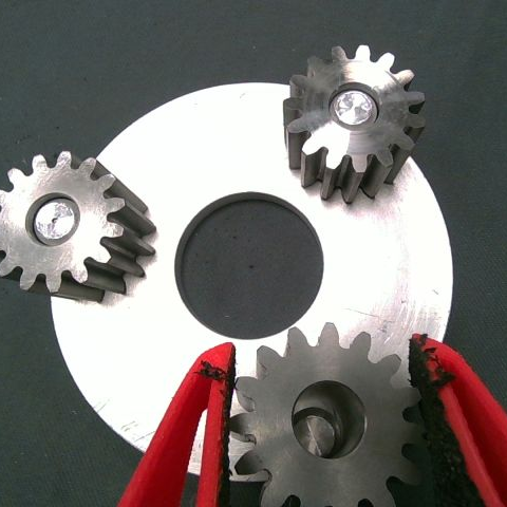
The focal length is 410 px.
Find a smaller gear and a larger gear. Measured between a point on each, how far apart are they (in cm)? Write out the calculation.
Smaller gear: at (72, 226), depth ≈ 11.4 cm
Larger gear: at (325, 423), depth ≈ 10.6 cm
Offset in the image plane ≈ 8.8 cm
Depth offset = 11.4 - 10.6 = 0.8 cm
Distance = sqrt(offset in the image plane^2 + depth offset^2) = sqrt(8.8^2 + 0.8^2) = 8.8 cm
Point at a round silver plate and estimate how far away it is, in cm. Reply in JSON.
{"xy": [210, 145], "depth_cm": 14.6}
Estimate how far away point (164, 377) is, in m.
0.129
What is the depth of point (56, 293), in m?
0.110
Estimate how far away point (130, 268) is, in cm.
12.7
